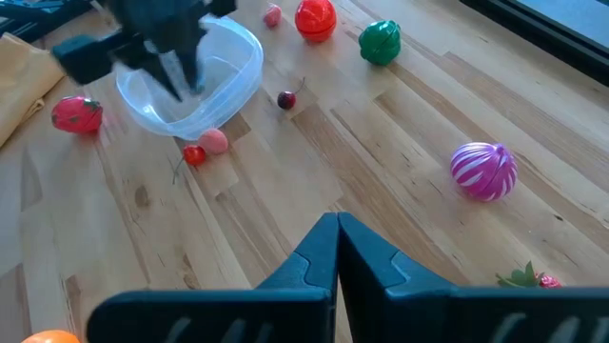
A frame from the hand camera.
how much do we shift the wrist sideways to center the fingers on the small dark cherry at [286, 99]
My estimate is 3.7 cm left.
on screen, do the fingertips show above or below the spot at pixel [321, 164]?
In the shot, the fingertips are below the spot at pixel [321, 164].
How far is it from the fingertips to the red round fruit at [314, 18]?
Estimated at 37.6 cm.
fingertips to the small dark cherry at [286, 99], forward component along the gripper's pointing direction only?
Something like 29.4 cm.
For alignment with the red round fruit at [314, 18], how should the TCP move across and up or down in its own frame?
It's 0.2 cm left and 10.4 cm up.
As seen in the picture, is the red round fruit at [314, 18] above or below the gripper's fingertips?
In the picture, the red round fruit at [314, 18] is above the gripper's fingertips.
